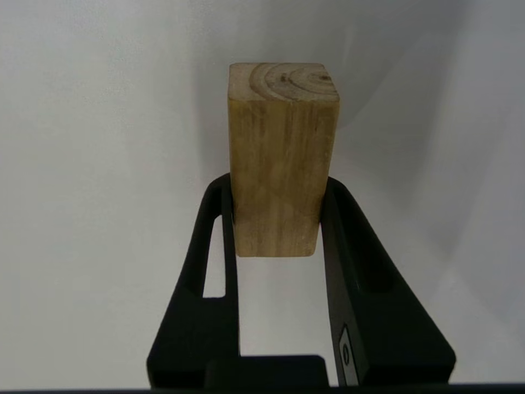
width across the rectangular block located at (283, 94) (centimeters): 2.9
